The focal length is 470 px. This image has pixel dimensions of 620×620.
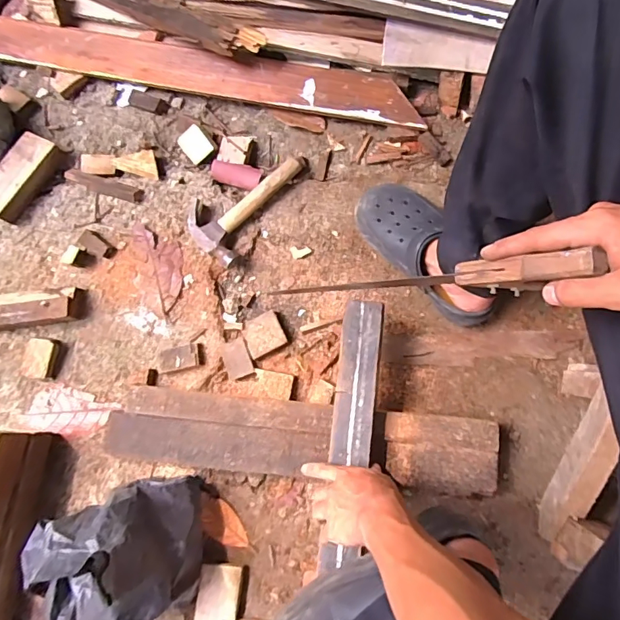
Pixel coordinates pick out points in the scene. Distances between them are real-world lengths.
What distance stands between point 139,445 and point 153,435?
2.2cm

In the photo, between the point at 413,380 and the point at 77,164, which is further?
the point at 77,164

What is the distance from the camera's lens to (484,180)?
463 mm

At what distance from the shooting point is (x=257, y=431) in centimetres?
71.3

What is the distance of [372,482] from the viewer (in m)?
0.553

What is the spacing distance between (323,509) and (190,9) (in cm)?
80.2

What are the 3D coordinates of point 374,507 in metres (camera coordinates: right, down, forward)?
(0.069, 0.199, 0.503)

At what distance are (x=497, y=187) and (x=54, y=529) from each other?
2.105ft

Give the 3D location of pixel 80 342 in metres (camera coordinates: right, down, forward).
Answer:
(-0.361, 0.046, 0.816)

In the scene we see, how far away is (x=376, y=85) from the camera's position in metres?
0.776

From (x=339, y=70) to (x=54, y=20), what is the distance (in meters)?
0.542

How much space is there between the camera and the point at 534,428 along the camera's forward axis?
0.706m

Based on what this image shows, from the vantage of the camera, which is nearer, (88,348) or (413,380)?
(413,380)

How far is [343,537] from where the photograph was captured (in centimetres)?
54.6

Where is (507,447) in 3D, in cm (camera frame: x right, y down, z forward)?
(30.2, 20.7, 70.9)

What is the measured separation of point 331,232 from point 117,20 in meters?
0.579

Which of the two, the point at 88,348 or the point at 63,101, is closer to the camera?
the point at 88,348

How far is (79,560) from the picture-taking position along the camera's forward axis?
0.605 m

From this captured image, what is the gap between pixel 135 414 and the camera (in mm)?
731

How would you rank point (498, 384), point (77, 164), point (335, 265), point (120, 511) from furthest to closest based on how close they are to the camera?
point (77, 164) → point (335, 265) → point (498, 384) → point (120, 511)

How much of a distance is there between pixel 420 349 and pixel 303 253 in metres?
0.251

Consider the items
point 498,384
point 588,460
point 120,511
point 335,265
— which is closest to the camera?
point 588,460

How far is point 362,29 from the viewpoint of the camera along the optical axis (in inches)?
30.64
